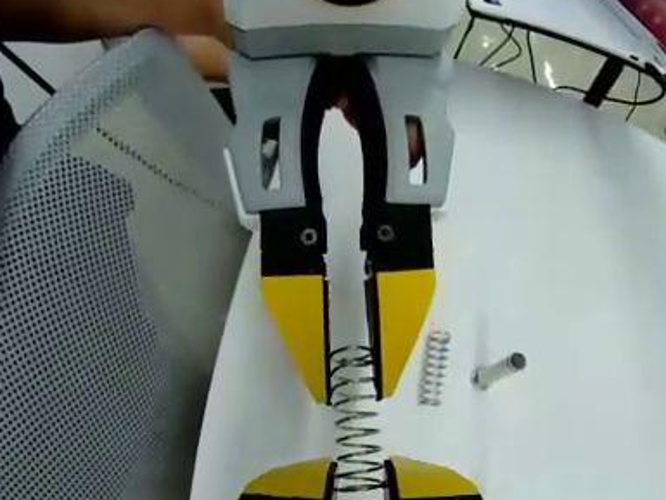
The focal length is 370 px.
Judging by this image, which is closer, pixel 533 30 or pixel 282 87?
pixel 282 87

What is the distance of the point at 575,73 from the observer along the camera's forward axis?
173.9cm

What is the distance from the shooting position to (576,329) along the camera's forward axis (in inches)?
10.04

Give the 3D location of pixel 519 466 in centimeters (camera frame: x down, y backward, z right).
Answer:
(14.9, -20.1, 13.2)

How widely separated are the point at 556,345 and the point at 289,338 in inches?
9.28

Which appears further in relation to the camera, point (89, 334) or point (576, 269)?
point (576, 269)

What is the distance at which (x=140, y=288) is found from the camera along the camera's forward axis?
0.745 ft

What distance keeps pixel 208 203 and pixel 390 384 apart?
21.4cm

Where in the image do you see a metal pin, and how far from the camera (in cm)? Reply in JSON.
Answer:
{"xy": [499, 367], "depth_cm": 19.8}

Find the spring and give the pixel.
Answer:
(357, 412)

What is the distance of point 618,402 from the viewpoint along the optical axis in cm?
22.1

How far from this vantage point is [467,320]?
0.847 ft

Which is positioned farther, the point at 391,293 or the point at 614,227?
the point at 614,227

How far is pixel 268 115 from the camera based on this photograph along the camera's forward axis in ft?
0.395

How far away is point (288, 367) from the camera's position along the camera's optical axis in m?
0.240

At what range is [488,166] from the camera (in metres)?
0.343

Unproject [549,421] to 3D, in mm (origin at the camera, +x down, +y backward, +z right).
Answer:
(123, -217, 162)

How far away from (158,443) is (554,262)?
36.3 centimetres

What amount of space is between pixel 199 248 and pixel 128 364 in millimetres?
105
